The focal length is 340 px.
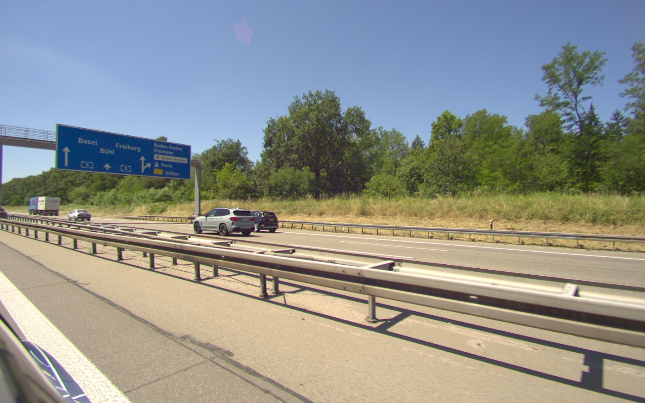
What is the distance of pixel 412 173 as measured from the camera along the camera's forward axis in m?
40.2

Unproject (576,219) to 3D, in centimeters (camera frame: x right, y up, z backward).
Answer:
(1507, -110, -1947)

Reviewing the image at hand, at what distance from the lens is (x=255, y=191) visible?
71530mm

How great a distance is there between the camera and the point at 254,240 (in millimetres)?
17595

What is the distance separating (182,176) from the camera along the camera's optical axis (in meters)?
43.8

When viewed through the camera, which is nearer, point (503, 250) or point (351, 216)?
point (503, 250)

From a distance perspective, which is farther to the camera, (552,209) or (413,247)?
(552,209)

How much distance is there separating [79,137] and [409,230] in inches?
1364

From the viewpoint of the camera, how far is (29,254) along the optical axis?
410 inches

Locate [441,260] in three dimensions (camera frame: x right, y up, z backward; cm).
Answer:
(395, -187, -1065)

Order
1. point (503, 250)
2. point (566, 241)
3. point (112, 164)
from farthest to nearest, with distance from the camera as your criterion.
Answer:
1. point (112, 164)
2. point (566, 241)
3. point (503, 250)

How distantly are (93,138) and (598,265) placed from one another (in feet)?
140

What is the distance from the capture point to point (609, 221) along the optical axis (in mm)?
18564

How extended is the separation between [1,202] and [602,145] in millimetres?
53743

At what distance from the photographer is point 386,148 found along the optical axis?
189ft

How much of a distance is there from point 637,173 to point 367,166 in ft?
89.8

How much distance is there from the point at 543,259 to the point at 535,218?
35.4ft

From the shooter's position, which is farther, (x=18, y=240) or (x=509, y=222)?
(x=509, y=222)

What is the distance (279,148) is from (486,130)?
95.0 feet

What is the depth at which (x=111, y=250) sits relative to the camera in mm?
11362

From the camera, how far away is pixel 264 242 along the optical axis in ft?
53.4

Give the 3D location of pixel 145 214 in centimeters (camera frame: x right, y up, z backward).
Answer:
(-2998, -241, -5847)

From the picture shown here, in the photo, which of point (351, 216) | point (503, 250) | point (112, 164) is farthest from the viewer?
point (112, 164)
